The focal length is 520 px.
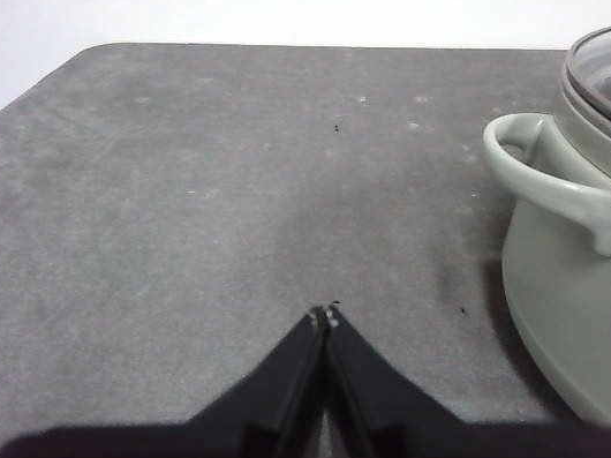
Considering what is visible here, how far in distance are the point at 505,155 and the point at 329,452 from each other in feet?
0.475

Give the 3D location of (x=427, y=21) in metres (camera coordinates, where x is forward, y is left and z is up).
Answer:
(0.716, -0.168, 0.288)

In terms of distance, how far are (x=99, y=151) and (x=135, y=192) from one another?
8.3 centimetres

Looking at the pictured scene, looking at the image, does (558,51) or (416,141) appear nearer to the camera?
(416,141)

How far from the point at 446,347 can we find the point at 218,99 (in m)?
0.391

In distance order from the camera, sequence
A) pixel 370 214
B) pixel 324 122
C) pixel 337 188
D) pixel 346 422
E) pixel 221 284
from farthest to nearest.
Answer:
1. pixel 324 122
2. pixel 337 188
3. pixel 370 214
4. pixel 221 284
5. pixel 346 422

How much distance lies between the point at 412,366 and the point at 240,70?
0.482 metres

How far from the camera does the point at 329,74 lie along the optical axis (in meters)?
0.634

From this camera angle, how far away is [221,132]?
49.9cm

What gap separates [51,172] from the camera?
435 mm

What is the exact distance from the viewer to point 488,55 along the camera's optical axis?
0.697m

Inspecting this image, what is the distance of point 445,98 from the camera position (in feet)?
1.867

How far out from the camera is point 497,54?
27.44 inches

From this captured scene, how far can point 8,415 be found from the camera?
248mm

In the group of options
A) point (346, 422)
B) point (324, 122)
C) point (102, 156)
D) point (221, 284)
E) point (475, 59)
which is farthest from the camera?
point (475, 59)

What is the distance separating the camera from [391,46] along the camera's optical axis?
0.734 m

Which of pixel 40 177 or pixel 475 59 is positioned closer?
pixel 40 177

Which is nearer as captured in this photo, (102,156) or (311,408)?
(311,408)

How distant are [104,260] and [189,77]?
1.135 feet

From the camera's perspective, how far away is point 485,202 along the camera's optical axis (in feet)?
1.297

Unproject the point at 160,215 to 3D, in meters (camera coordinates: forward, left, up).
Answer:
(0.382, 0.104, 0.010)

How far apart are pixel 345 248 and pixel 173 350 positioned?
5.06 inches

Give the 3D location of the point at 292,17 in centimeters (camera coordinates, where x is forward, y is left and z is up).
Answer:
(71.7, 1.8, 29.1)
